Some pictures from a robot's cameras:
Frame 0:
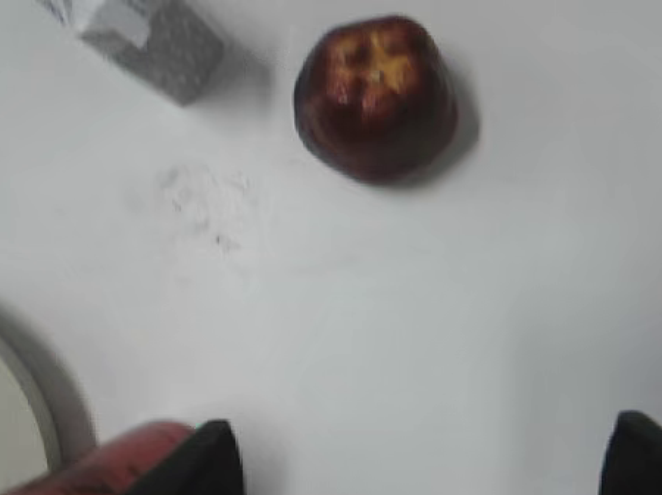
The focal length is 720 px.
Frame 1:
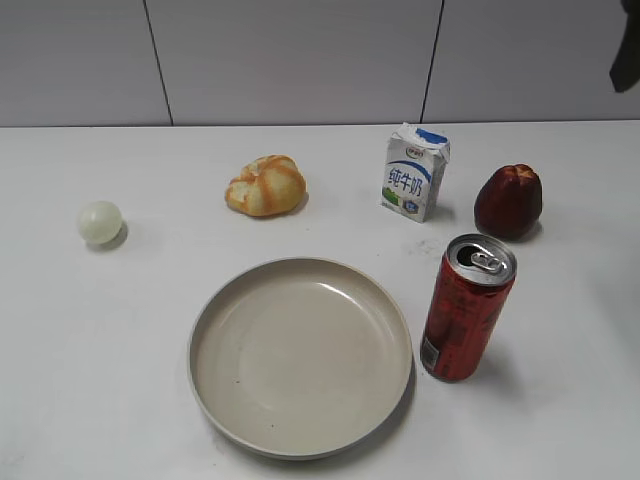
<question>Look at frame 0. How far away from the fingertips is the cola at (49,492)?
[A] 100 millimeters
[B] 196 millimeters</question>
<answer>[B] 196 millimeters</answer>
